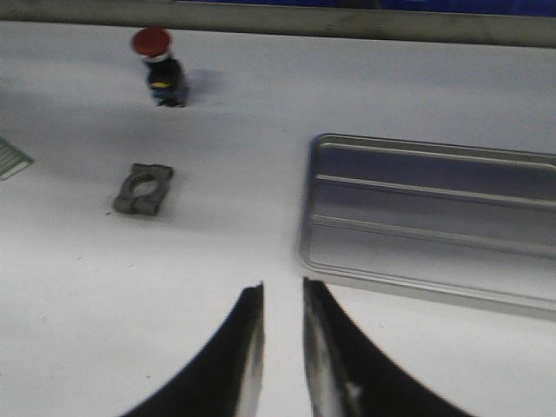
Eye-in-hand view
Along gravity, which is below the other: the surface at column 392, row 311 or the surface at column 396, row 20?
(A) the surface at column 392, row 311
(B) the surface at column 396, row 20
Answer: A
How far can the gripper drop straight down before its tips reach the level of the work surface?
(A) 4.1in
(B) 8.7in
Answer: B
